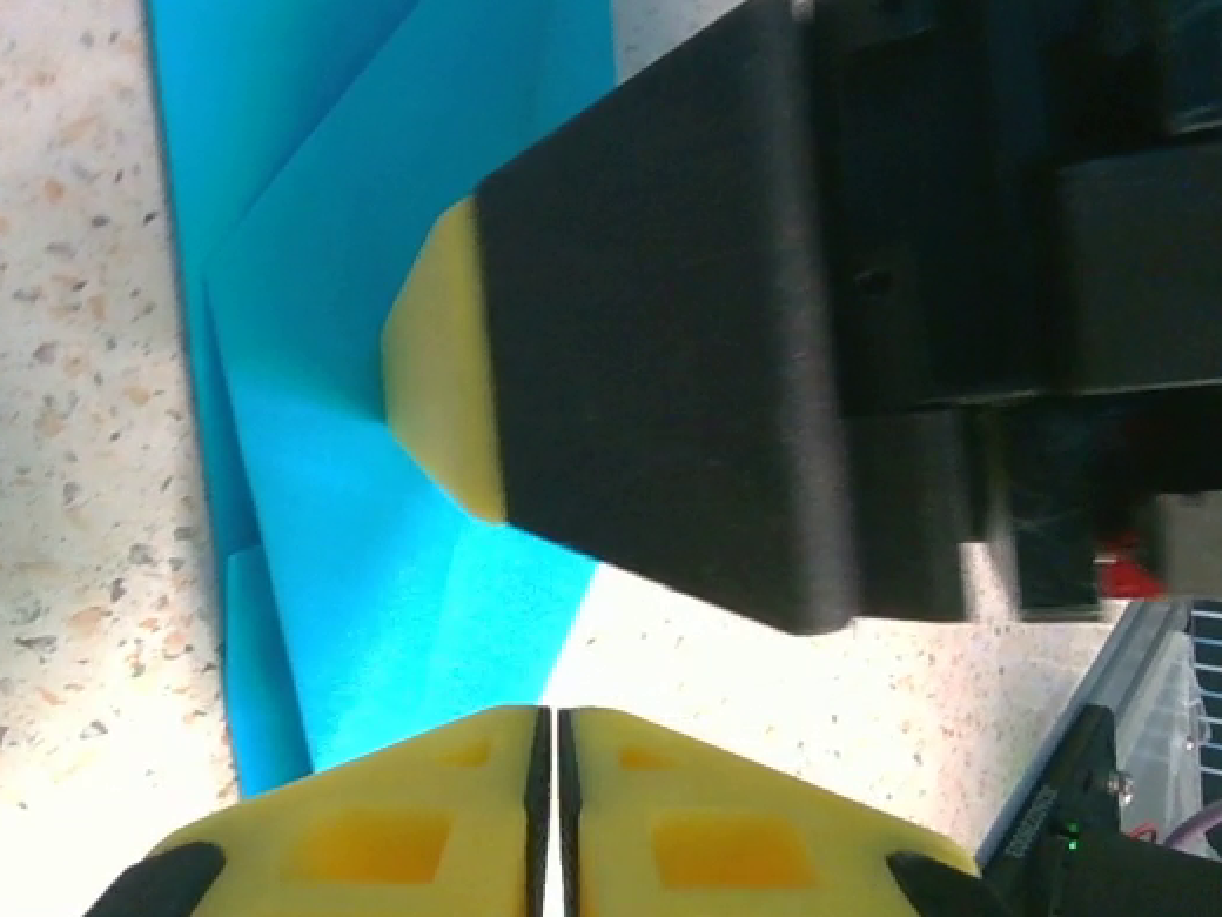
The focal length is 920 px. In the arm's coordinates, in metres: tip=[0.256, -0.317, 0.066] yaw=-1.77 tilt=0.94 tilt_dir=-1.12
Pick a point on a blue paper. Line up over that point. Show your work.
Blue paper: at (363, 43)
Where the gripper would land: (285, 665)
Gap right in the picture: about 0.011 m
Gap up in the picture: about 0.093 m
Picture right, in the arm's axes = (cos(yaw), sin(yaw)) = (cos(-1.77), sin(-1.77)) = (-0.198, -0.980)
Picture up, in the arm's axes = (-sin(yaw), cos(yaw)) = (0.980, -0.198)
Move = gap right * picture right + gap up * picture up = 0.011 * (-0.198, -0.980) + 0.093 * (0.980, -0.198) = (0.089, -0.029) m
New position = tip + move = (0.256, -0.317) + (0.089, -0.029) = (0.345, -0.346) m
Distance to move = sqrt(0.089^2 + (-0.029)^2) = 0.094 m
Lined up already (within 0.02 m)? 0.094 >= 0.02, so no
